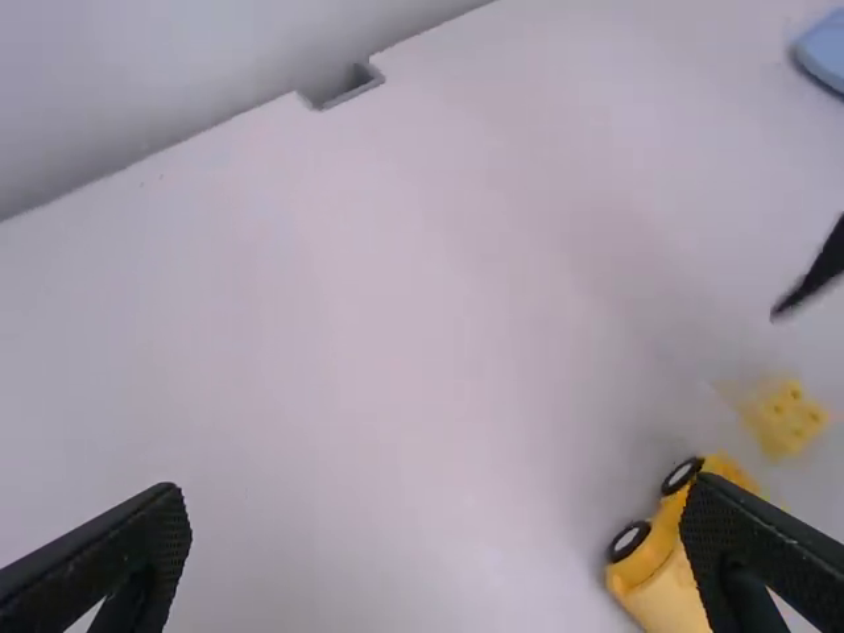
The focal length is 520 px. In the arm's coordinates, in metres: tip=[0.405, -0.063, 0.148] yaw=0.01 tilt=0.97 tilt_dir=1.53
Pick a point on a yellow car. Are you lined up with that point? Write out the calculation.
Yellow car: pixel (649, 570)
Where the gripper would land, going straight down: (413, 571)
Gap right in the image ≈ 0.109 m
Gap up in the image ≈ -0.002 m
Image right, in the arm's axes = (cos(yaw), sin(yaw)) = (cos(0.01), sin(0.01)) = (1.000, 0.010)
Image up, in the arm's axes = (-sin(yaw), cos(yaw)) = (-0.010, 1.000)
Move = gap right * image right + gap up * image up = 0.109 * (1.000, 0.010) + (-0.002) * (-0.010, 1.000) = (0.109, -0.001) m
Goal = tip + move = (0.405, -0.063) + (0.109, -0.001) = (0.514, -0.064) m
Distance to move = sqrt(0.109^2 + (-0.001)^2) = 0.109 m
Lined up (within 0.02 m)? 0.109 >= 0.02, so no
